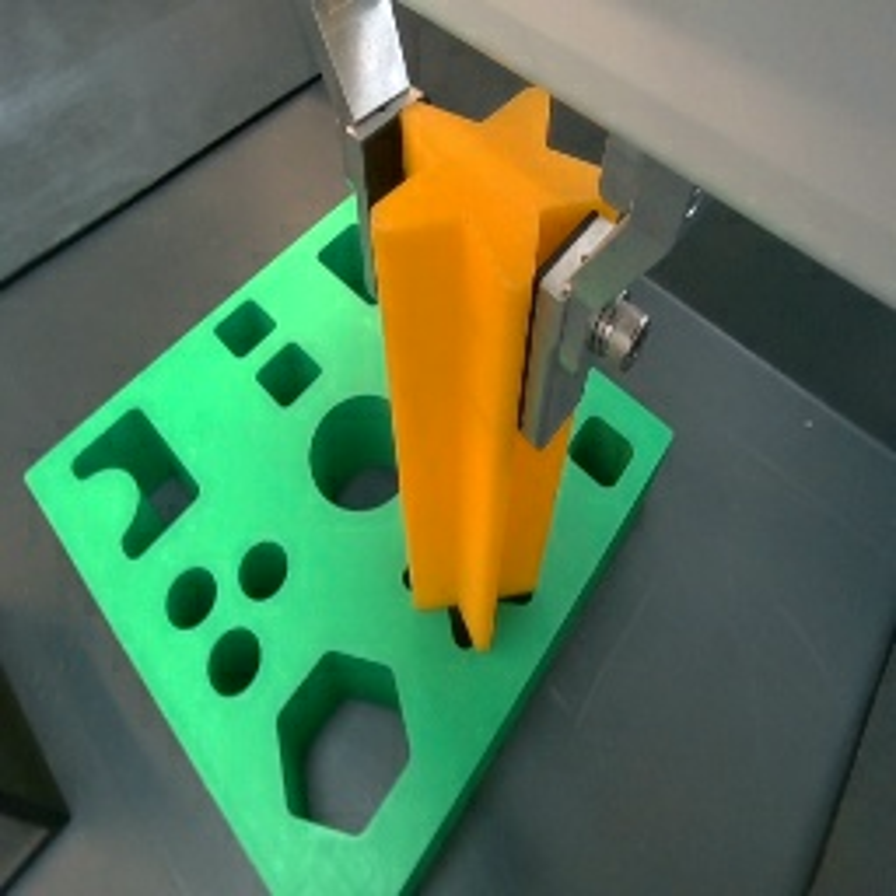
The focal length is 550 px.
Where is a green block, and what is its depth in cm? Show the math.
Location: (232, 516)
Endpoints: (104, 407), (524, 692)
Apparent span = √((524 − 104)² + (692 − 407)²) = 508 px
Actual span ≈ 23.7 cm
Depth = focal length × actual span / apparent span = 550 × 23.7 / 508 = 25.7 cm
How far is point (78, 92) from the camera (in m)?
0.418
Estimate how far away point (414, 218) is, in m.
0.113
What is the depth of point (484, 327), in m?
0.121
